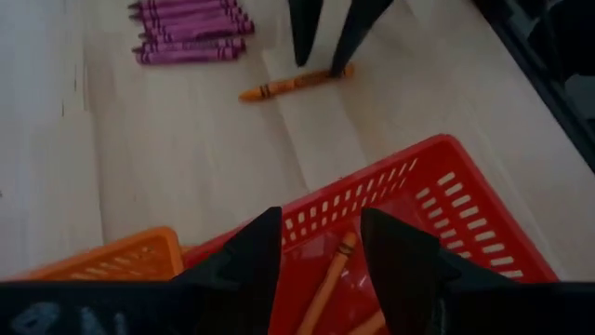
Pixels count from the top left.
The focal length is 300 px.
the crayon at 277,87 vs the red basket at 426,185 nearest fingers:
red basket
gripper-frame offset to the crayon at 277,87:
28 mm left, then 36 mm up, then 145 mm forward
